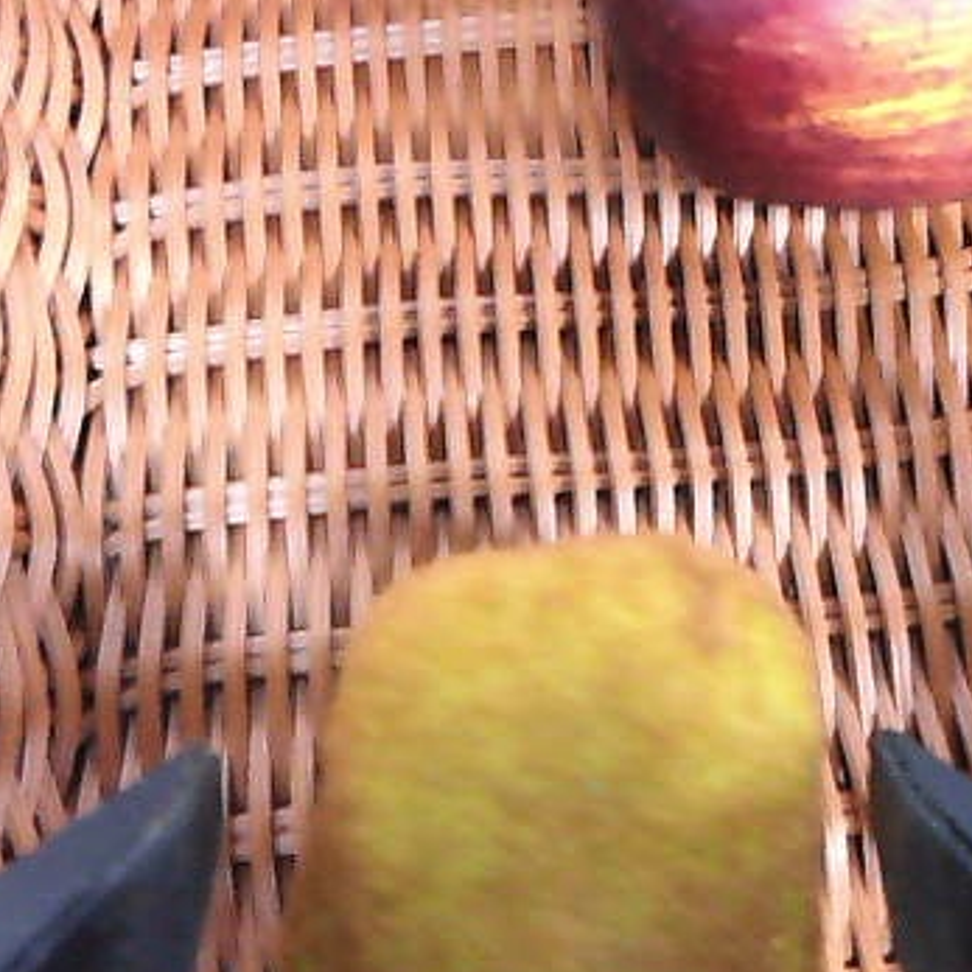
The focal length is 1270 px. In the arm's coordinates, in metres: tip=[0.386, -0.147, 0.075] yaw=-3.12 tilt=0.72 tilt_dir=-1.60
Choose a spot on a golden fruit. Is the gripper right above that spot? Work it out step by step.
Golden fruit: pixel (561, 850)
Where the gripper would land: (560, 775)
Gap right in the image ≈ 0.000 m
Gap up in the image ≈ -0.008 m
Image right, in the arm's axes = (cos(yaw), sin(yaw)) = (cos(-3.12), sin(-3.12)) = (-1.000, -0.022)
Image up, in the arm's axes = (-sin(yaw), cos(yaw)) = (0.022, -1.000)
Move = gap right · image right + gap up · image up = 0.000 · (-1.000, -0.022) + (-0.008) · (0.022, -1.000) = (0.000, 0.008) m
New position = tip + move = (0.386, -0.147) + (0.000, 0.008) = (0.386, -0.139) m
Distance to move = √(0.000² + 0.008²) = 0.008 m
Lined up (within 0.02 m)? 0.008 < 0.02, so yes
